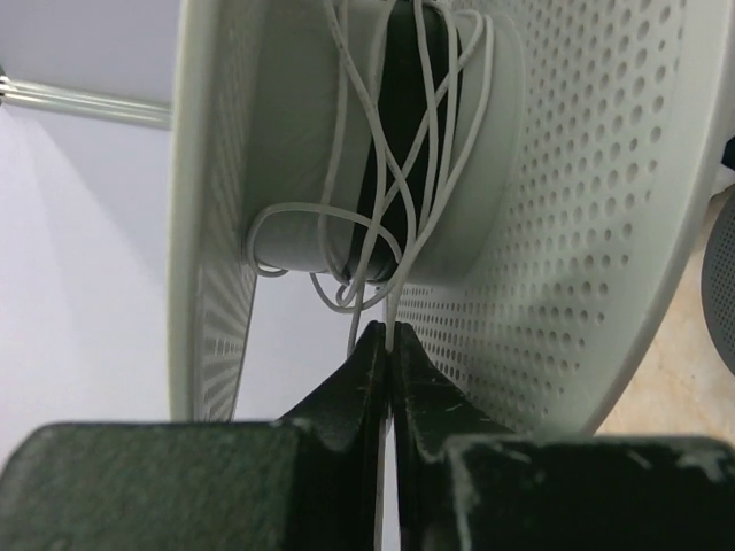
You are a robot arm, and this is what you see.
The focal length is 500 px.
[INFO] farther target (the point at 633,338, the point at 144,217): The point at 144,217
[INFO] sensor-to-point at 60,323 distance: 70.2 centimetres
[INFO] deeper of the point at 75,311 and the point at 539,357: The point at 75,311
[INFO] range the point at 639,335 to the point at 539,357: 3.0 centimetres
